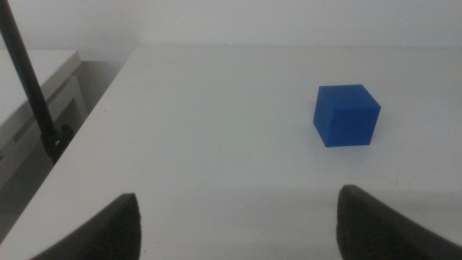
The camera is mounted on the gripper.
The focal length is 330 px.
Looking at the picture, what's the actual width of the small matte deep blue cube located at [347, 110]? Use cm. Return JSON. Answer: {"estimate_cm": 7.3}
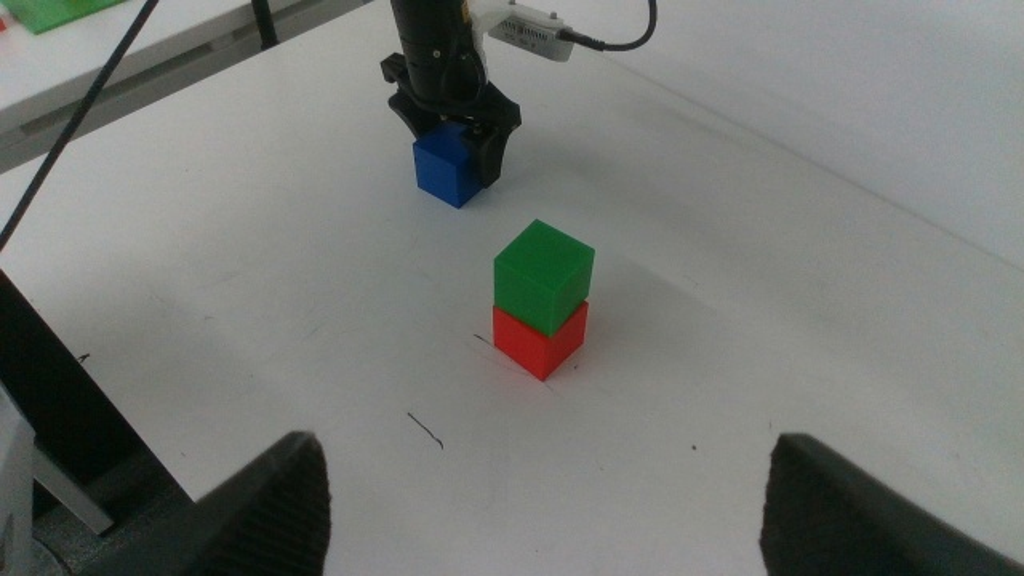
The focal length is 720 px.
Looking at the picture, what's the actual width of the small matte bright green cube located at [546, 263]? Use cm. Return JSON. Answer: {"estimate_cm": 6.8}
